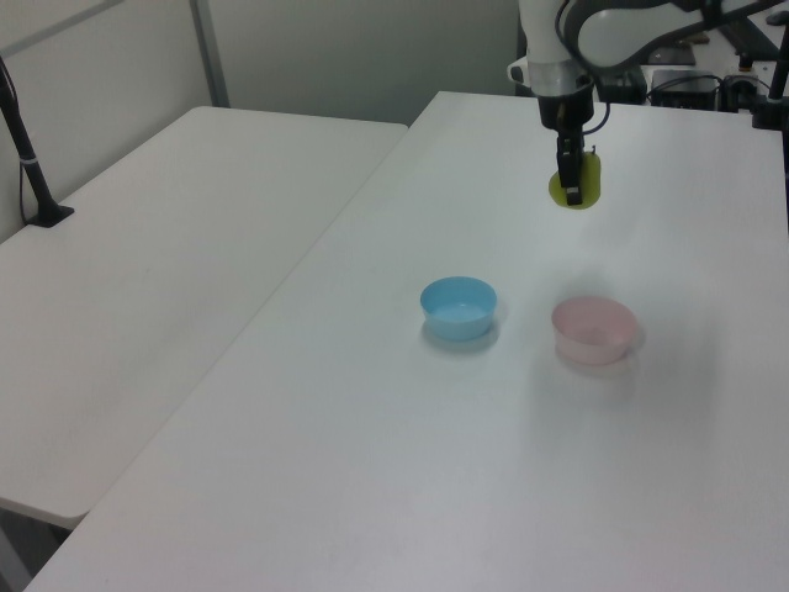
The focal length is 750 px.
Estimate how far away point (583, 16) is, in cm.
86.6
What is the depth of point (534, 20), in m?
0.967
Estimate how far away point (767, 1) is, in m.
0.809
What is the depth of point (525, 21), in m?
0.980
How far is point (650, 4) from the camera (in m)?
0.837
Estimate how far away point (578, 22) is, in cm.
87.3
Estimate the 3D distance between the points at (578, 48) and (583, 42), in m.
0.011
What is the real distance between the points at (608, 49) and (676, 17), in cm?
7.8
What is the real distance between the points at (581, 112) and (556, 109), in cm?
3.5
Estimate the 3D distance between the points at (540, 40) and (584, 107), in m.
0.119
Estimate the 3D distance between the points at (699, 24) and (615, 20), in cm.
9.1
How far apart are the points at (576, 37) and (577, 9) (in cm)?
3.2
